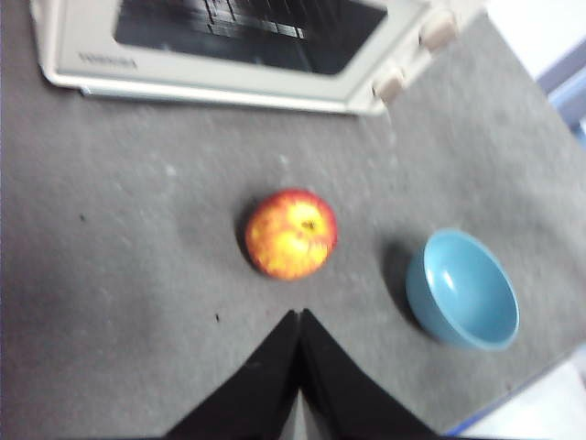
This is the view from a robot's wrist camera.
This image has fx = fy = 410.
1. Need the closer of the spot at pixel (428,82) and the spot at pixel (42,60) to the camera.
The spot at pixel (42,60) is the nearer one.
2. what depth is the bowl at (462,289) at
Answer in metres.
Close to 0.459 m.
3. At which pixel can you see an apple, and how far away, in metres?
(290,234), 0.316 m
